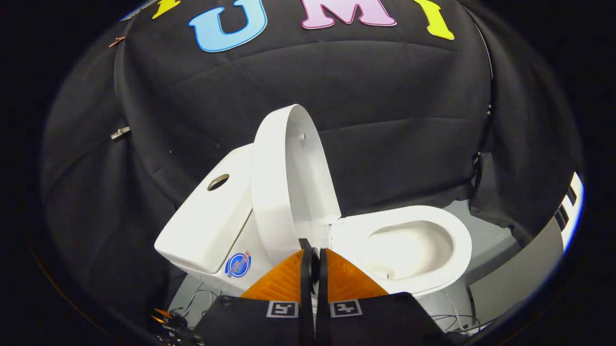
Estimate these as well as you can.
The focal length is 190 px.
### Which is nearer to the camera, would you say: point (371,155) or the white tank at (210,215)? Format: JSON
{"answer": "white tank at (210,215)"}

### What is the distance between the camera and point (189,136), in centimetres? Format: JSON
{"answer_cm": 65.9}

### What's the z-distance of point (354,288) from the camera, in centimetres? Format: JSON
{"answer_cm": 8.1}

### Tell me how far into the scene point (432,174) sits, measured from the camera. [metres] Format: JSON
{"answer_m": 0.781}

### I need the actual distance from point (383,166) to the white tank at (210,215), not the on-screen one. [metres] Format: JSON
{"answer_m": 0.705}

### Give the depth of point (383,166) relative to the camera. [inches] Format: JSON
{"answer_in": 29.7}

